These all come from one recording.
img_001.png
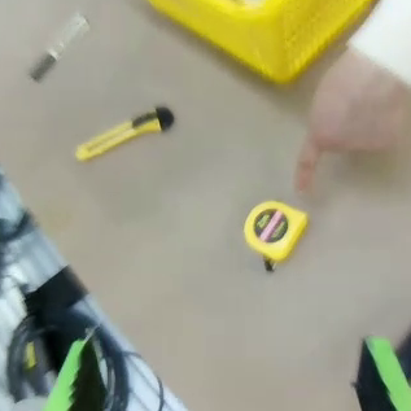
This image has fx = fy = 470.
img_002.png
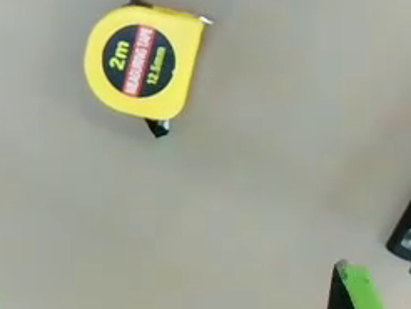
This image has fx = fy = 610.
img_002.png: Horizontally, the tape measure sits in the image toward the left.
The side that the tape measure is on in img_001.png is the right.
